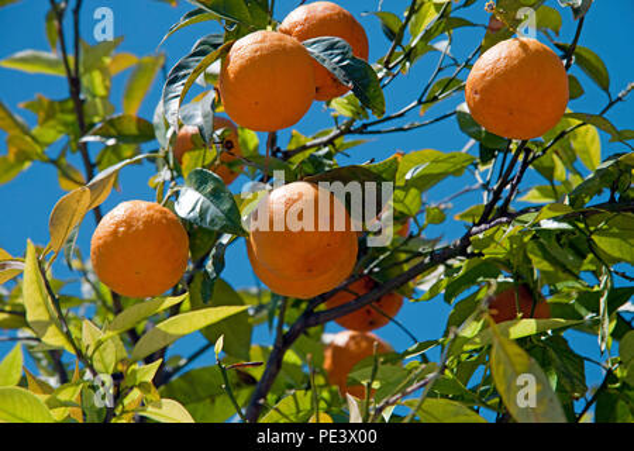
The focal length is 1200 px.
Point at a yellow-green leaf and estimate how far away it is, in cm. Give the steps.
Position in the image: (181, 329)
Edges: (133, 350), (245, 306)
Apparent span = sqrt((245 - 133)**2 + (350 - 306)**2) = 120 px
True span ~ 7.6 cm
Depth = focal length * true span / apparent span = 1200 * 7.6 / 120 = 76.0 cm
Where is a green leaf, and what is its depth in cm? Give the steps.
Position in the image: (519, 330)
Edges: (465, 346), (582, 322)
Apparent span = sqrt((582 - 465)**2 + (346 - 322)**2) = 119 px
True span ~ 7.5 cm
Depth = focal length * true span / apparent span = 1200 * 7.5 / 119 = 75.6 cm
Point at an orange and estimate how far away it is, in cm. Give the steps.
Position in the image: (302, 241)
Edges: (286, 185), (316, 295)
Apparent span = sqrt((316 - 286)**2 + (295 - 185)**2) = 114 px
True span ~ 7.8 cm
Depth = focal length * true span / apparent span = 1200 * 7.8 / 114 = 82.1 cm
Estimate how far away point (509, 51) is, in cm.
83.7
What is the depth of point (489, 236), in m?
0.90
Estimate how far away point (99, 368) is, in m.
0.79
